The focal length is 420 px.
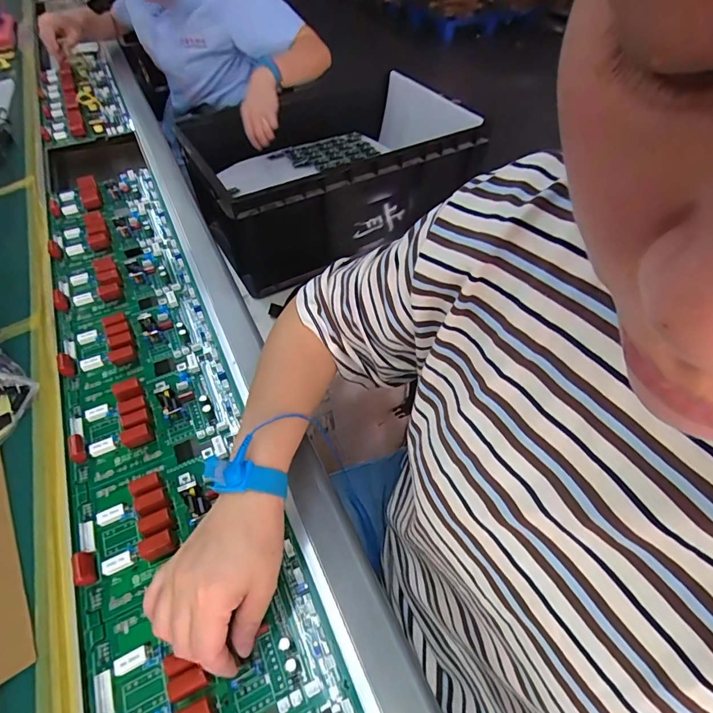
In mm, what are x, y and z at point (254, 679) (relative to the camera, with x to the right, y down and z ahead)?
(-76, 241, 314)

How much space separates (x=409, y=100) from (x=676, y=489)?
1.09 metres

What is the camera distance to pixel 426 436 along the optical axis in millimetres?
307

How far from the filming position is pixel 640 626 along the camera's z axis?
0.19 meters

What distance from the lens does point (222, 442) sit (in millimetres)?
425

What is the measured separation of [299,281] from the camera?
90.3 centimetres

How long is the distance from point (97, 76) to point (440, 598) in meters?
1.28

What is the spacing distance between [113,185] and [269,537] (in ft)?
2.21

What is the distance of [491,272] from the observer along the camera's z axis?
0.25 m

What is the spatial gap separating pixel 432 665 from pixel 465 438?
0.773ft

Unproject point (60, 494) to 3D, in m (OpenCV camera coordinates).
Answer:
(-0.271, 0.127, 0.385)

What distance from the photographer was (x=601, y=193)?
0.10m

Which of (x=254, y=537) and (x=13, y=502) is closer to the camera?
(x=254, y=537)

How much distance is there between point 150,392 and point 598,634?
450mm

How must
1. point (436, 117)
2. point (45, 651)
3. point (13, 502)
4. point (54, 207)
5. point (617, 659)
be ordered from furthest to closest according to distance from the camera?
point (436, 117)
point (54, 207)
point (13, 502)
point (45, 651)
point (617, 659)

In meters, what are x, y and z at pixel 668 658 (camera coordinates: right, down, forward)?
(0.134, 0.129, 0.180)

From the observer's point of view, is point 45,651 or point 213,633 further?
point 45,651

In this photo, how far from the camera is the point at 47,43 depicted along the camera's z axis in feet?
2.93

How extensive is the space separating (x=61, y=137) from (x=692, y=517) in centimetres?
110.4

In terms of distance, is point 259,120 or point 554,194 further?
point 259,120

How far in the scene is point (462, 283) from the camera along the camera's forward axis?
10.34 inches

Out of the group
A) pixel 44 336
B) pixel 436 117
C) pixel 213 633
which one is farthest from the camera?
pixel 436 117

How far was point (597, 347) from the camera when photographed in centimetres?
20.7
